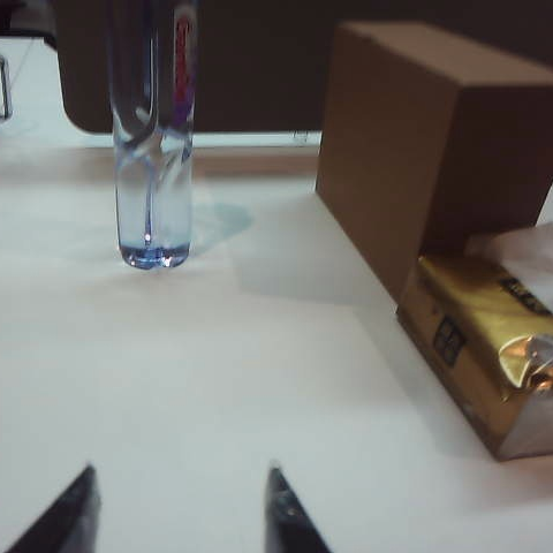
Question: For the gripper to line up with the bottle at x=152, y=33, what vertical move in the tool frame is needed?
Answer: In the gripper frame, the vertical correction needed to align with the bottle at x=152, y=33 is 5.2 cm up.

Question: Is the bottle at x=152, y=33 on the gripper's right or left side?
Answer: The bottle at x=152, y=33 is positioned to the gripper's left.

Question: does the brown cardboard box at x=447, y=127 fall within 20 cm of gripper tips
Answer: no

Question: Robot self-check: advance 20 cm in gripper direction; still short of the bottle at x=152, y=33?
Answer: yes

